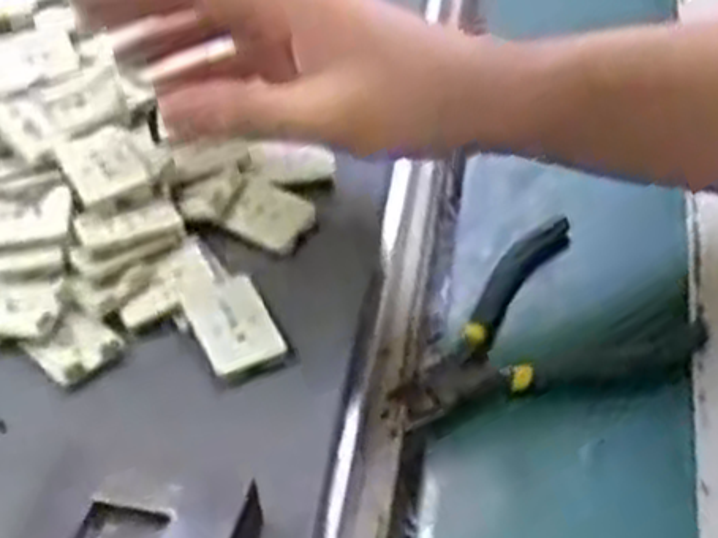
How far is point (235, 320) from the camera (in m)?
0.453
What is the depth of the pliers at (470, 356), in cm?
51.3
